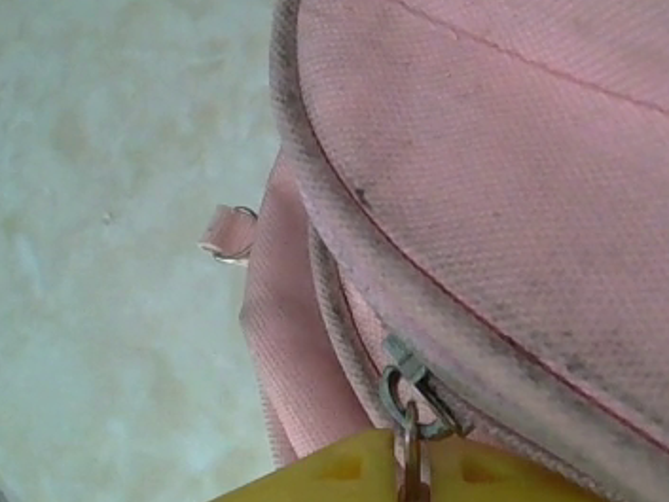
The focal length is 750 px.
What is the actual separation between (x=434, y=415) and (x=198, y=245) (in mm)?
148

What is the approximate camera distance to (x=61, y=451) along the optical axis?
0.797 feet

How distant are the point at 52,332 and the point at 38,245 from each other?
0.035 metres

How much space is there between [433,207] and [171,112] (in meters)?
0.181

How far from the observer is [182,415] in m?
0.221

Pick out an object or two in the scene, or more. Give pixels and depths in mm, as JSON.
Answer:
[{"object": "desk", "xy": [40, 14], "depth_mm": 315}]

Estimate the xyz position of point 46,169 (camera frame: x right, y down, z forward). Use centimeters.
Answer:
(-10.6, -3.1, 28.4)

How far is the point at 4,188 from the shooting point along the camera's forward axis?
294 mm

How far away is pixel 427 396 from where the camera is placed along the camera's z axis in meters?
0.096

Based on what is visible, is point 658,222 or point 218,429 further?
point 218,429

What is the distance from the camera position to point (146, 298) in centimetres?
24.0

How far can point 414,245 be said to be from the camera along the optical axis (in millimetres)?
91

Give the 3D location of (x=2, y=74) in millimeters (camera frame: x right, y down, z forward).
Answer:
(-138, -74, 317)

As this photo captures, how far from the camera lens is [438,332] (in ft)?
0.275

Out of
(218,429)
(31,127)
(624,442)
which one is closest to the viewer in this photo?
(624,442)

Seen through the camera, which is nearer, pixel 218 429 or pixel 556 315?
pixel 556 315

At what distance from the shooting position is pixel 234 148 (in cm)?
23.6
